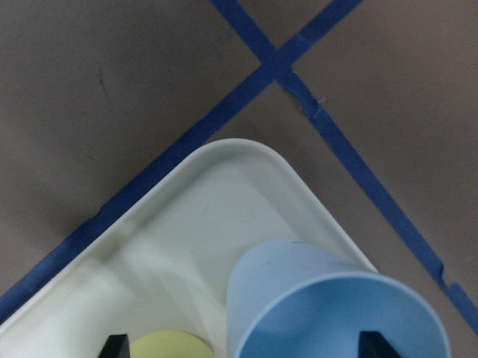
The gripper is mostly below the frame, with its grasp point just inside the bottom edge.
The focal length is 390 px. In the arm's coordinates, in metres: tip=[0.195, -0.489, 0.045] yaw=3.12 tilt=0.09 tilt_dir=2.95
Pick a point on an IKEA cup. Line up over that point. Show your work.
IKEA cup: pixel (302, 302)
Spot straight below the gripper: (226, 297)
Offset right in the image ≈ 0.041 m
Offset up in the image ≈ -0.004 m
Image right, in the arm's axes = (cos(yaw), sin(yaw)) = (cos(3.12), sin(3.12)) = (-1.000, 0.022)
Image up, in the arm's axes = (-sin(yaw), cos(yaw)) = (-0.022, -1.000)
Move = offset right × image right + offset up × image up = 0.041 × (-1.000, 0.022) + (-0.004) × (-0.022, -1.000) = (-0.041, 0.005) m
Target = tip + move = (0.195, -0.489) + (-0.041, 0.005) = (0.154, -0.484) m
Distance to move = √((-0.041)² + 0.005²) = 0.041 m
Lined up to begin with (within 0.02 m)? 0.041 ≥ 0.02, so no
